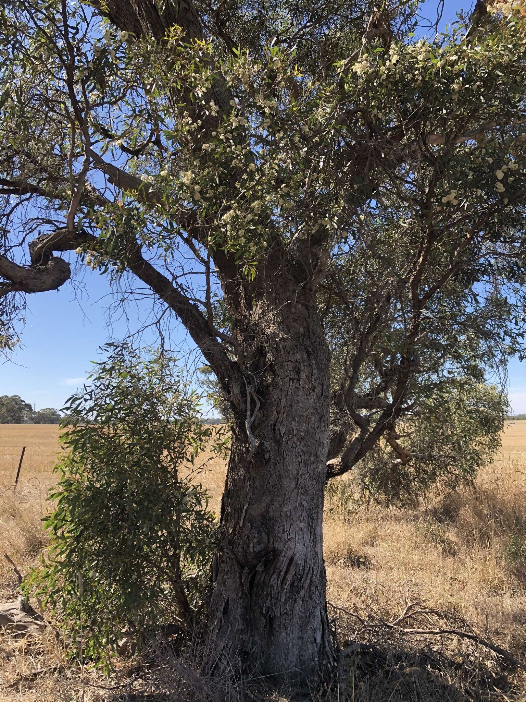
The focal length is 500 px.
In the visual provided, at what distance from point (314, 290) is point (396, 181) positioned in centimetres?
132

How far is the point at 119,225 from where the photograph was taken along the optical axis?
11.0 feet

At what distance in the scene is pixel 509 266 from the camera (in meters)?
4.59

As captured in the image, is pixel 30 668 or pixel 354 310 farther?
pixel 354 310

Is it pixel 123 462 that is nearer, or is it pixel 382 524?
pixel 123 462

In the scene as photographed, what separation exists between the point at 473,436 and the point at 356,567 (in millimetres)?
4290

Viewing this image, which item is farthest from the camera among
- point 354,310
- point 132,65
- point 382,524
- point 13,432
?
point 13,432

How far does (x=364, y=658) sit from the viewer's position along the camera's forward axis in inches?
169

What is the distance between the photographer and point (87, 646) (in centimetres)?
412

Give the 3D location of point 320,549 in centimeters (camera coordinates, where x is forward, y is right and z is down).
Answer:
(423, 49, 169)

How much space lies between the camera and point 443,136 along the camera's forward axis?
4.22m

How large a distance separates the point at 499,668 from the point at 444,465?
5380 mm

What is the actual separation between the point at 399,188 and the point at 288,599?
11.7 ft

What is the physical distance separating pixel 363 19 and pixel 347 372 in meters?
4.81

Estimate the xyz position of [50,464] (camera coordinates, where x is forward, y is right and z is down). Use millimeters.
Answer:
(22016, -9444, 5061)

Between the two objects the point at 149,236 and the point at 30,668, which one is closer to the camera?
the point at 149,236

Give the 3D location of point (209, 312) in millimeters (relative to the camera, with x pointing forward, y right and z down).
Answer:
(4195, -454, -323)

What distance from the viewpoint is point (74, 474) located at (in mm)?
4355

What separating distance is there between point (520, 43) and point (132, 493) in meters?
4.43

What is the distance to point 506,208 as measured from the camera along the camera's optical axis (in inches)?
151

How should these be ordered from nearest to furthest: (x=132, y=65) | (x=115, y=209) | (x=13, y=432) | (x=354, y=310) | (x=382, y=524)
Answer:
(x=115, y=209) < (x=132, y=65) < (x=354, y=310) < (x=382, y=524) < (x=13, y=432)

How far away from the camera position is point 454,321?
187 inches

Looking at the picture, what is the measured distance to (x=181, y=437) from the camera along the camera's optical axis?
453cm
